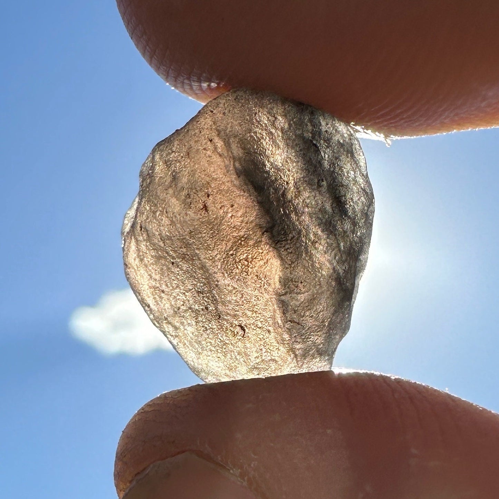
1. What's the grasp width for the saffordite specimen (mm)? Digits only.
17
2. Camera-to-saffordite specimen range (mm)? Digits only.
56
